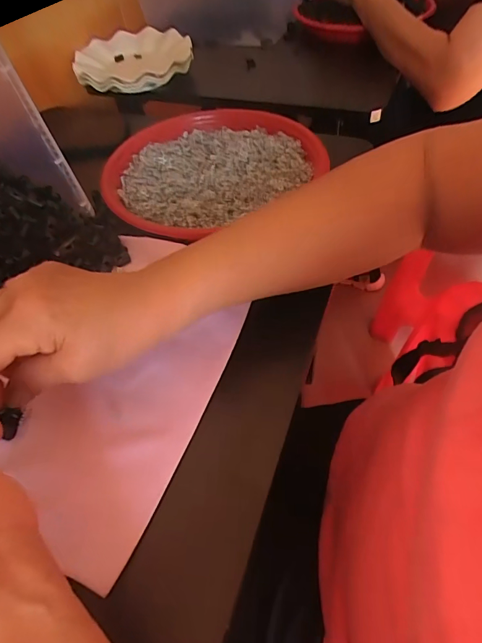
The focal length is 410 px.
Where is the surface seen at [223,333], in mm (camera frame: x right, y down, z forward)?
(-14, 10, 330)

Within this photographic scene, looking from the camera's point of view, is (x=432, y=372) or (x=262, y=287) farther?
(x=432, y=372)

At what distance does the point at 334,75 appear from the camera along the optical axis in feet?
2.430

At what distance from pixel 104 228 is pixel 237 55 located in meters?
0.447

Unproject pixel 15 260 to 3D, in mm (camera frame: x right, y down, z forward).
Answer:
(-203, -55, 372)

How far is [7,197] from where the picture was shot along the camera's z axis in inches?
15.18

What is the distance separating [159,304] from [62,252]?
0.176 m

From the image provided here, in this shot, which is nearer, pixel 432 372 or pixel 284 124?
pixel 284 124

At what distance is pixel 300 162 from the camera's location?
17.67 inches

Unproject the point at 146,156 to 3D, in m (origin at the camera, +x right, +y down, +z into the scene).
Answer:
(-0.108, -0.188, 0.469)

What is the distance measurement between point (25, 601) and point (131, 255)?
0.294 meters

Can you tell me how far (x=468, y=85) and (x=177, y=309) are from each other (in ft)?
1.890

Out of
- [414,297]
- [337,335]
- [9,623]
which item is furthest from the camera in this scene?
[337,335]

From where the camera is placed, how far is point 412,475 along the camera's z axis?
0.232 metres

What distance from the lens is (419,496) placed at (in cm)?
21.4

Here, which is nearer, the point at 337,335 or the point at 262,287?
the point at 262,287

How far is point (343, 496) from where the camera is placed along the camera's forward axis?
357 millimetres

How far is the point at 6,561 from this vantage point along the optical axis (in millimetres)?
162

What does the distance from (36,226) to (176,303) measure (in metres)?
0.204

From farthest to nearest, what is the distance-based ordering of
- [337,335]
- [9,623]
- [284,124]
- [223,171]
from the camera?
[337,335] > [284,124] > [223,171] > [9,623]

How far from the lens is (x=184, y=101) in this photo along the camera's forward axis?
625 millimetres

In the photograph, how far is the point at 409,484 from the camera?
233mm

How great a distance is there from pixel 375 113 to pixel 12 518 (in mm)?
584
